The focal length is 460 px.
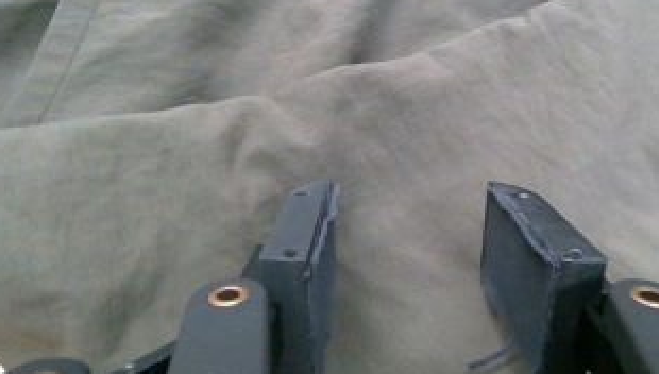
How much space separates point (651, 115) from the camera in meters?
0.16

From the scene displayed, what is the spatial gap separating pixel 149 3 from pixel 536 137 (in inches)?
6.81

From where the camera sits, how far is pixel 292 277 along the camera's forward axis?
7.7 centimetres

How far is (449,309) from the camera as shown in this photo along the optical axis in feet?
0.43

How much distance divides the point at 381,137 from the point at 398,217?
3.1 centimetres

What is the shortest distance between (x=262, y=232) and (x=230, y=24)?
10.5 centimetres

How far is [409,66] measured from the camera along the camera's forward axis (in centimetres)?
17.2

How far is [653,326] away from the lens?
0.06 m

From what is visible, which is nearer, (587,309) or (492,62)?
(587,309)

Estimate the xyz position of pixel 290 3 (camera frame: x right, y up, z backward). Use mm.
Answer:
(-17, 84, -214)

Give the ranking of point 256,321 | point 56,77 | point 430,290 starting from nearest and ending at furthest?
point 256,321, point 430,290, point 56,77

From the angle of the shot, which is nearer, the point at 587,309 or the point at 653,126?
the point at 587,309

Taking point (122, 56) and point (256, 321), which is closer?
point (256, 321)

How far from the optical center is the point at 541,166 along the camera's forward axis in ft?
0.52

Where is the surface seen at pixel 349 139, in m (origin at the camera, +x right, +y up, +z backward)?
(0.008, 0.017, -0.168)

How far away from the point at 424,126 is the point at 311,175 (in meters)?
0.04

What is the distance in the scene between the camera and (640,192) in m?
0.15

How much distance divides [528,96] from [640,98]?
1.69 inches

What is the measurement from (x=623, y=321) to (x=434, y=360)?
67mm

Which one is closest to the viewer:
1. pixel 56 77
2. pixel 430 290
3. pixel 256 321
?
pixel 256 321

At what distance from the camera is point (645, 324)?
0.200 ft

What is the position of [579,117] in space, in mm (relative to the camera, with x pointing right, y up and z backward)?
(94, 26, -165)

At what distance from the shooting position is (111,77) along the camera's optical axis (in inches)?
7.62
